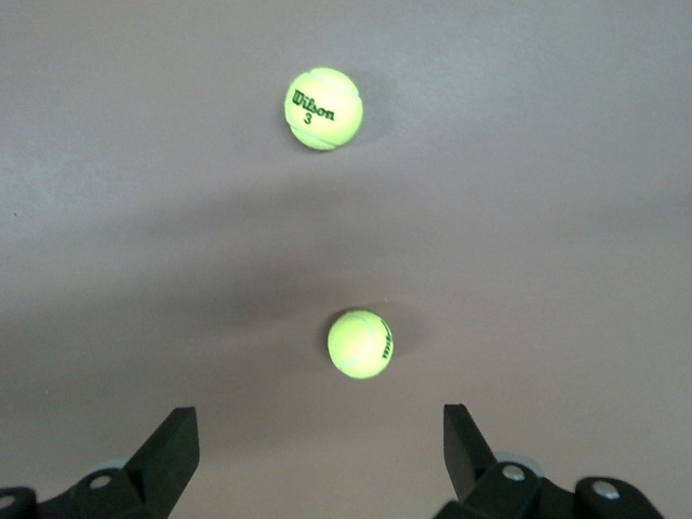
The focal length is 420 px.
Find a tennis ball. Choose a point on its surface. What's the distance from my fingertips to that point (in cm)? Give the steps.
Where the fingertips would meet: pixel (320, 413), depth ≈ 16.4 cm
Tennis ball: pixel (322, 105), depth ≈ 34.3 cm
Forward = object depth - fingertip depth = 34.3 - 16.4 = 17.9 cm
Right of the fingertips ≈ -1.0 cm
Down from the fingertips ≈ -18.8 cm
Total distance = √(forward² + right² + down²) = √(17.9² + (-1.0)² + (-18.8)²) = 26.0 cm
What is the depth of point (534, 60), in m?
0.389
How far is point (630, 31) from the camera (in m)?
0.382
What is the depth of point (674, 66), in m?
0.390
